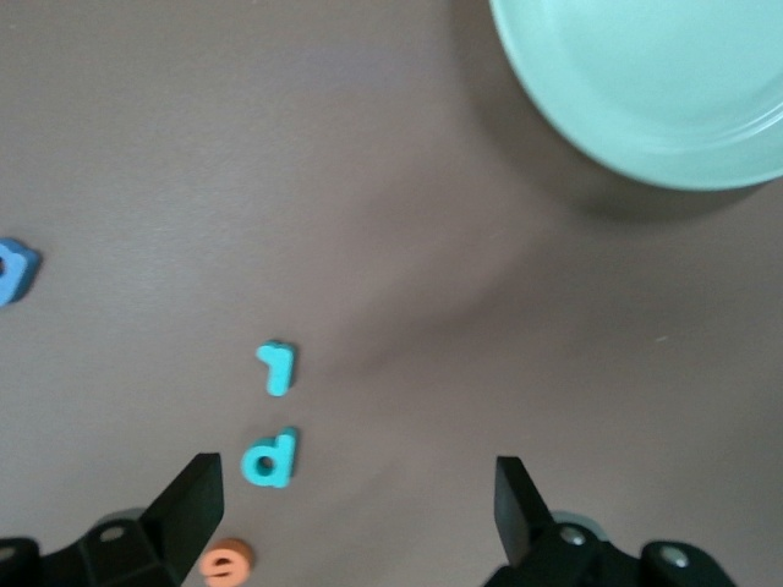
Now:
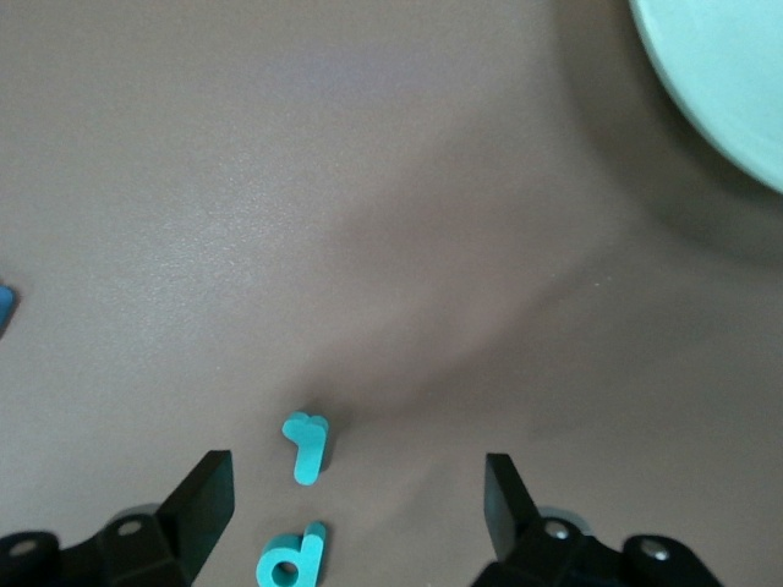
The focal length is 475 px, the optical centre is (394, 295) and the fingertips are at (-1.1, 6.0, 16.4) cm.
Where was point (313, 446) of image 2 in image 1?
[282, 365]
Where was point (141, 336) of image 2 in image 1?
[142, 288]
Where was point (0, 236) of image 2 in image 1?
[24, 209]
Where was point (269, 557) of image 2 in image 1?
[252, 452]
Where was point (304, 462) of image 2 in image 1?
[274, 379]
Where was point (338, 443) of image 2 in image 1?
[302, 364]
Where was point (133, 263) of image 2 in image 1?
[135, 228]
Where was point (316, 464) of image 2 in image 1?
[285, 380]
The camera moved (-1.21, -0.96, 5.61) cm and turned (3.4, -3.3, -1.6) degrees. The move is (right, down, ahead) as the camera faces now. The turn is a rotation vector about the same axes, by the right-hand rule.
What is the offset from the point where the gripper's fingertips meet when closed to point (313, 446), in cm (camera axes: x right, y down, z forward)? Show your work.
Same point in image 1: (282, 365)
Lens distortion: small
Corrected for the turn = (282, 365) rotated by (-3.4, 3.3, 1.6) degrees = (307, 390)
Shift in y = 390 - 446 = -56 px
Pixels from centre = 390 - 295 = 95 px
Depth = (focal length * move down - pixels from centre * move ahead) / shift = (475 * (-0.96) - 95 * 5.61) / (-56) = (-456 - 532.95) / (-56) = -988.95 / (-56) = 17.7 cm
Right of the camera = (x - centre x) * depth / focal length = (313 - 394) * 17.7 / 475 = -3.0 cm
Down from the camera = (y - centre y) * depth / focal length = (446 - 295) * 17.7 / 475 = 5.6 cm
Offset = (right, down, depth) - fingertips = (-3.0, 5.6, 17.7) - (-1.1, 6.0, 16.4) = (-1.9, -0.4, 1.3) cm
Is that point where the fingertips would close? maybe
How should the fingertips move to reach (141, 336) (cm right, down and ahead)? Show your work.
Same point in image 1: (142, 288)
Lens distortion: small
Corrected for the turn = (142, 288) rotated by (-3.4, 3.3, 1.6) degrees = (176, 310)
Shift in x = 176 - 141 = 35 px
Pixels from centre = 176 - 394 = -218 px
Depth = (focal length * move right - pixels from centre * move ahead) / shift = (475 * (-1.21) - (-218) * 5.61) / 35 = (-574.75 - (-1222.98)) / 35 = 648.23 / 35 = 18.5 cm
Right of the camera = (x - centre x) * depth / focal length = (141 - 394) * 18.5 / 475 = -9.9 cm
Down from the camera = (y - centre y) * depth / focal length = (336 - 295) * 18.5 / 475 = 1.6 cm
Offset = (right, down, depth) - fingertips = (-9.9, 1.6, 18.5) - (-1.1, 6.0, 16.4) = (-8.8, -4.4, 2.1) cm
Is that point where the fingertips would close? no
